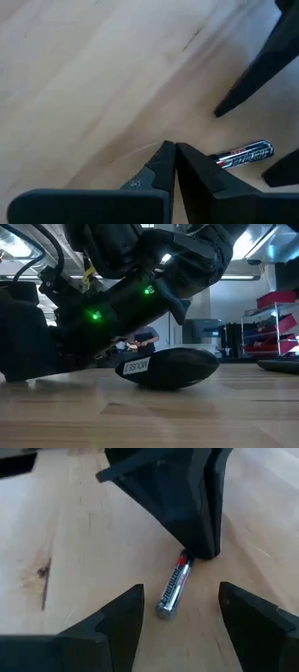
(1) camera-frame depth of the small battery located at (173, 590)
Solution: 116 mm
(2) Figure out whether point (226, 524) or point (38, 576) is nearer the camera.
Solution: point (38, 576)
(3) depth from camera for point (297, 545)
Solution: 140 mm
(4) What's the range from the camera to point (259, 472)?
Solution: 214 mm
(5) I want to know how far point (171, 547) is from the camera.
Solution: 143 mm
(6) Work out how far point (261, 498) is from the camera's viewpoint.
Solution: 180 mm
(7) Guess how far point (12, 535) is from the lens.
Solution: 159 mm
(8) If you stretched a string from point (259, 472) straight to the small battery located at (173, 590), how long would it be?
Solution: 185 mm
